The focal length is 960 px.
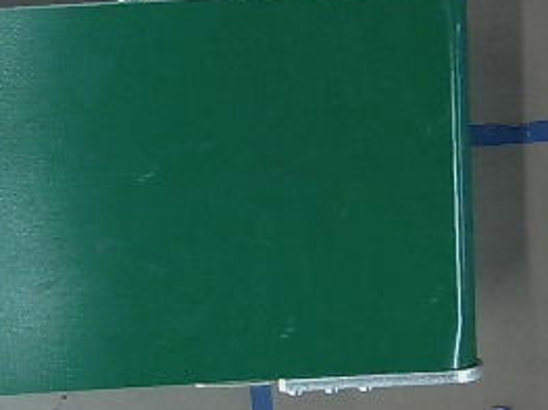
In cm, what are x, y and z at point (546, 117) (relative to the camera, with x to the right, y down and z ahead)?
(12.4, -4.0, 43.5)

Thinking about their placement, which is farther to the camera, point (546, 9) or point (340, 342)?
point (546, 9)

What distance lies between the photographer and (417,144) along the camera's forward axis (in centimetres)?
36.8

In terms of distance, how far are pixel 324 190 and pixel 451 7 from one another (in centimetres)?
8.3

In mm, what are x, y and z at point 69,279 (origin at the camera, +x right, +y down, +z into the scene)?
(-79, 29, 376)

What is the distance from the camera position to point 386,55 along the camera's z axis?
0.363 m

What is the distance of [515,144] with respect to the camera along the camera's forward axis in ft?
1.432

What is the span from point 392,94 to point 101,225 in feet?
0.403

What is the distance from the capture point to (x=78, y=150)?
371 millimetres

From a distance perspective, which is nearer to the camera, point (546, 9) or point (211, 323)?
point (211, 323)

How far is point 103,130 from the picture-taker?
0.370 m

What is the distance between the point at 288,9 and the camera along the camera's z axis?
1.182ft

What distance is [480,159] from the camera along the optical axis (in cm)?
43.8

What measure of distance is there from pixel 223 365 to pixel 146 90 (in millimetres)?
110

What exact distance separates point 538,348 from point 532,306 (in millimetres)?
21

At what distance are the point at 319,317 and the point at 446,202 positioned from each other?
0.218ft

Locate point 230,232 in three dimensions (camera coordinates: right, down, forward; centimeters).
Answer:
(-1.7, 1.1, 37.3)

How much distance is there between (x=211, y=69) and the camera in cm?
36.5

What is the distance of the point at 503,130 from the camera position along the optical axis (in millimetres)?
436

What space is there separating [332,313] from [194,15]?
12.5 cm
